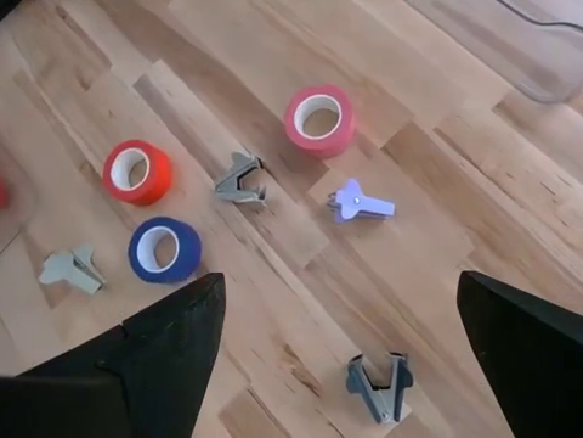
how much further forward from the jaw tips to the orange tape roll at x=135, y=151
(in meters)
~0.292 meters
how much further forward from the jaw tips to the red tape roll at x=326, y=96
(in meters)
~0.275 meters
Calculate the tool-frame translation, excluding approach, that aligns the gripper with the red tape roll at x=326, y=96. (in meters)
Right by 0.003 meters; up by 0.035 meters
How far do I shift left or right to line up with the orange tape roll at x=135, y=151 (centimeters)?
Left by 18.6 centimeters
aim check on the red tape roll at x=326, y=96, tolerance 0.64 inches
No
